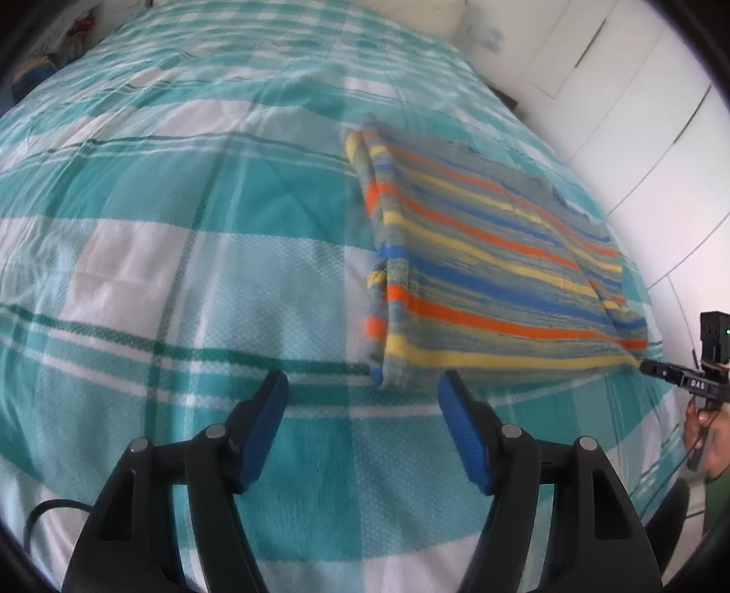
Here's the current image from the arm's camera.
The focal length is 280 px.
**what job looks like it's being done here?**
it looks like a striped cloth is being folded or unfolded with grippers.

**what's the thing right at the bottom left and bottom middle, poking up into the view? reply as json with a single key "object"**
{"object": "black gripper fingers"}

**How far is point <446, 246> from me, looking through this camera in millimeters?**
191 mm

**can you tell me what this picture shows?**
a folded grey cloth with orange, yellow and blue stripes lies on a teal and white checked cover, with black gripper fingers in front and another gripper held by a hand at the right edge.

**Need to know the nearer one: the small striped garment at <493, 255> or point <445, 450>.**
point <445, 450>

